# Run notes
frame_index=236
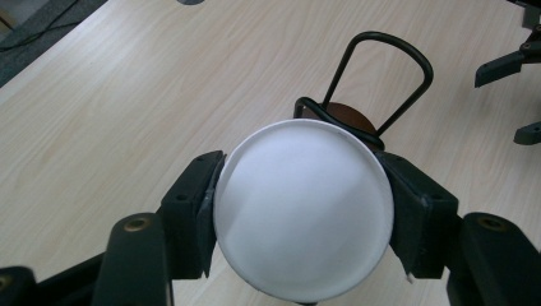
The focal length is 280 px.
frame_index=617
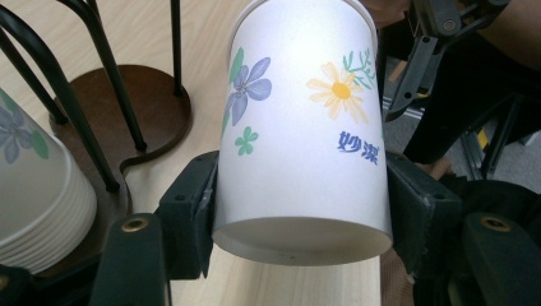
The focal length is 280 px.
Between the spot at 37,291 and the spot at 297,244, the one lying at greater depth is the spot at 297,244.
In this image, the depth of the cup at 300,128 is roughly 2.7 inches.
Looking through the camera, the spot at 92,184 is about 7.4 inches away.
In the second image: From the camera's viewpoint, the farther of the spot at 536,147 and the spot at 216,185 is the spot at 536,147.
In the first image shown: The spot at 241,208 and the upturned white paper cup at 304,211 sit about 0.7 inches from each other.
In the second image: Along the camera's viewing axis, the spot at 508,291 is 1.8 inches out.
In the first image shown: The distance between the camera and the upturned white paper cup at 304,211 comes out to 3.2 inches.
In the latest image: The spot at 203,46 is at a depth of 12.4 inches.
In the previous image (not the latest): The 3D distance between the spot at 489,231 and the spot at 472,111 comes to 13.5 inches.
